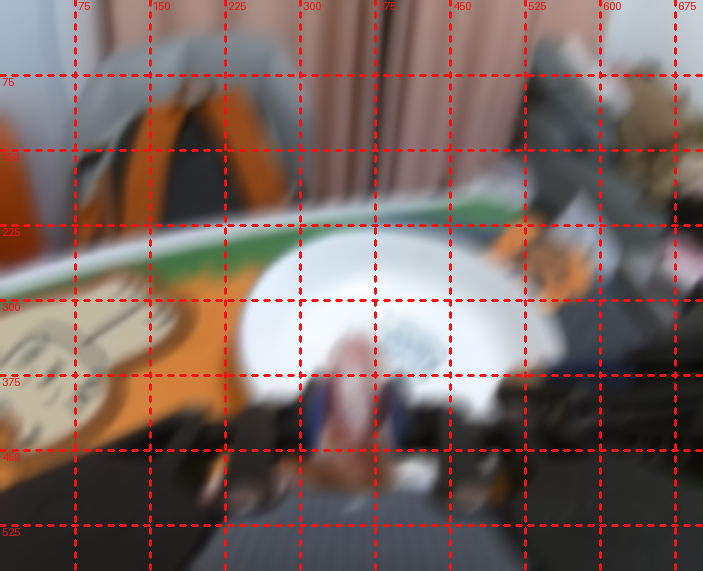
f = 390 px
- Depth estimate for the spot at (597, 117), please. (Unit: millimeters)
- about 1518 millimeters
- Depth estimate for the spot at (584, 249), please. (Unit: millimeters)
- about 1319 millimeters
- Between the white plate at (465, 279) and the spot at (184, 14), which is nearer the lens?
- the white plate at (465, 279)
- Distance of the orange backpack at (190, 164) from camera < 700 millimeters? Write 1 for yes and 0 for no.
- 1
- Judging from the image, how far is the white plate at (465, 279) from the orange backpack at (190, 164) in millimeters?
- about 452 millimeters
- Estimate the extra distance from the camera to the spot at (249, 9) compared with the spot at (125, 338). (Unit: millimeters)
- about 760 millimeters
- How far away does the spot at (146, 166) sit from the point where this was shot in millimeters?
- about 511 millimeters
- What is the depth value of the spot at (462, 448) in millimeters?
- about 79 millimeters
